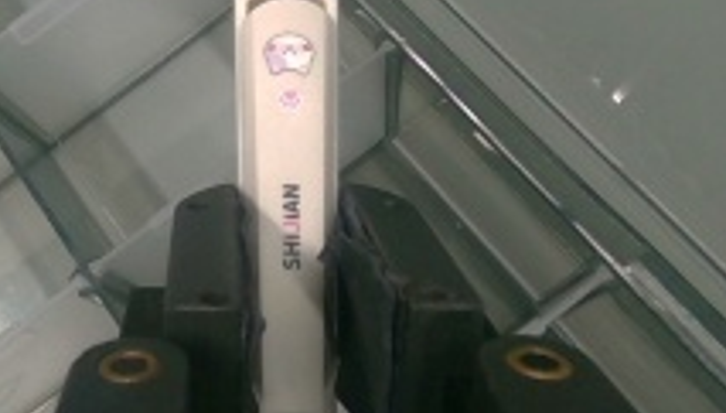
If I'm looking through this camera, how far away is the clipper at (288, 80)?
9.0 cm
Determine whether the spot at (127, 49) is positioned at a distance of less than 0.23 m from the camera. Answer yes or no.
yes
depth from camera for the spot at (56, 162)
16.2 cm
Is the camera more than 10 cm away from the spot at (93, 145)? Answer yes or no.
yes
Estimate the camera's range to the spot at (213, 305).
7.3 cm
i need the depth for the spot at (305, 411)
9.4 cm
